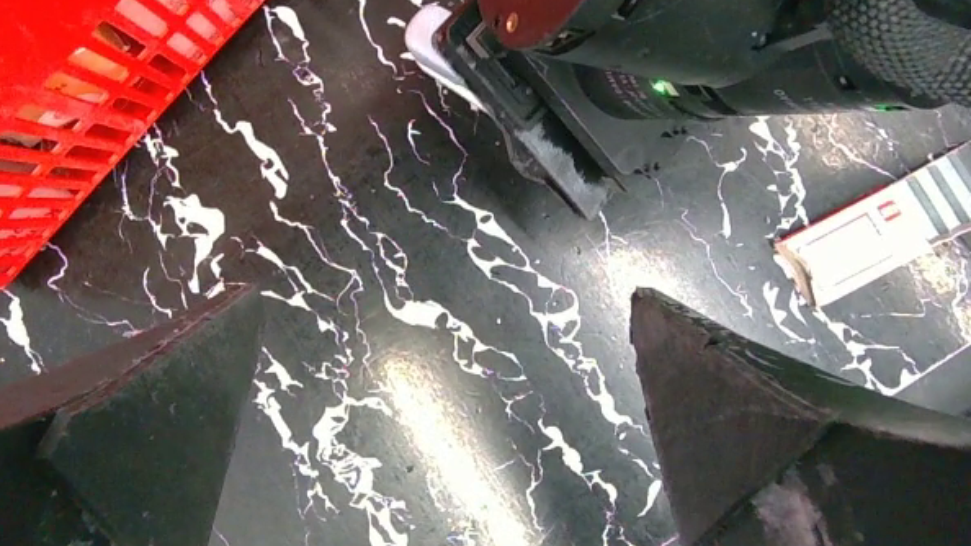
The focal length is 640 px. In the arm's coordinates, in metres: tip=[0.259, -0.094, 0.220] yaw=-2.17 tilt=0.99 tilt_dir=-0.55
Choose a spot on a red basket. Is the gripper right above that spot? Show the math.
Red basket: at (72, 30)
Where the gripper would land: (472, 294)
Gap right in the image ≈ -0.160 m
Gap up in the image ≈ 0.105 m
Image right, in the arm's axes = (cos(yaw), sin(yaw)) = (cos(-2.17), sin(-2.17)) = (-0.564, -0.826)
Image up, in the arm's axes = (-sin(yaw), cos(yaw)) = (0.826, -0.564)
Move = gap right * image right + gap up * image up = -0.160 * (-0.564, -0.826) + 0.105 * (0.826, -0.564) = (0.177, 0.073) m
Goal = tip + move = (0.259, -0.094) + (0.177, 0.073) = (0.436, -0.021) m
Distance to move = sqrt(0.177^2 + 0.073^2) = 0.191 m
Lined up (within 0.02 m)? 0.191 >= 0.02, so no
